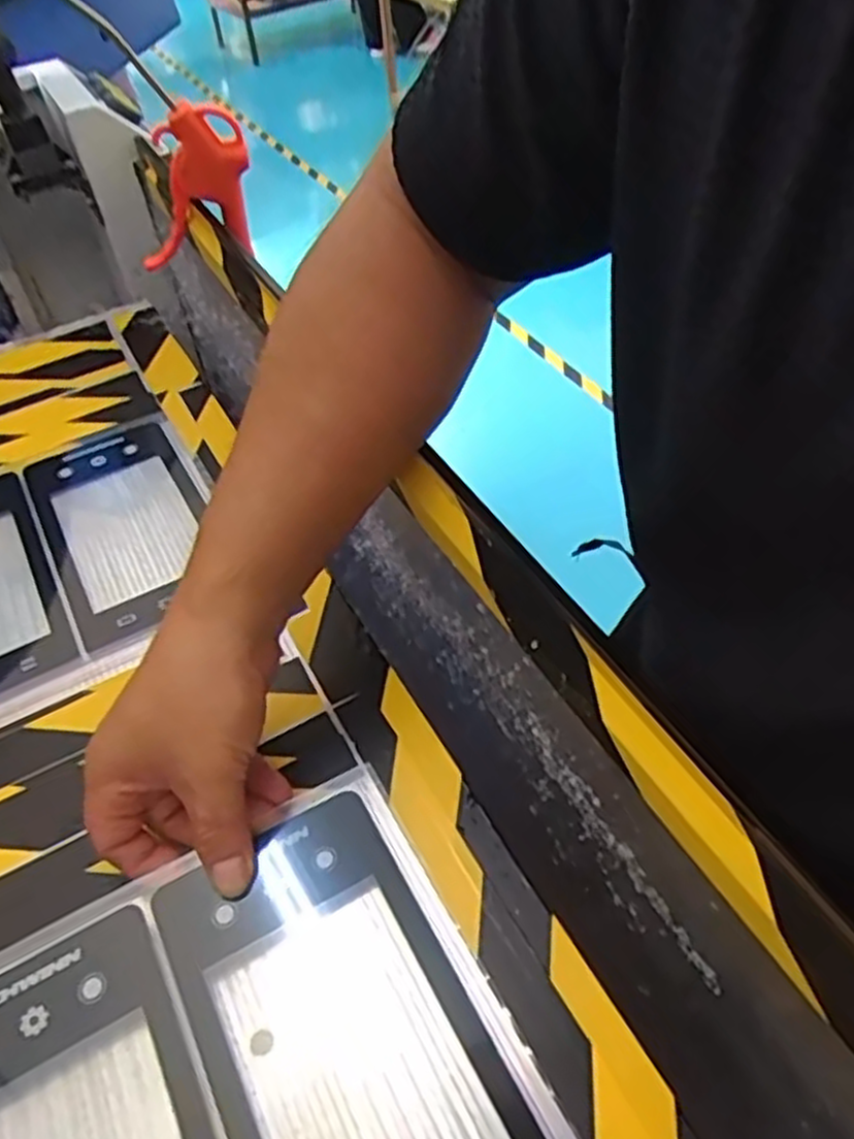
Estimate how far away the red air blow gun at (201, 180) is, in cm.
62.0
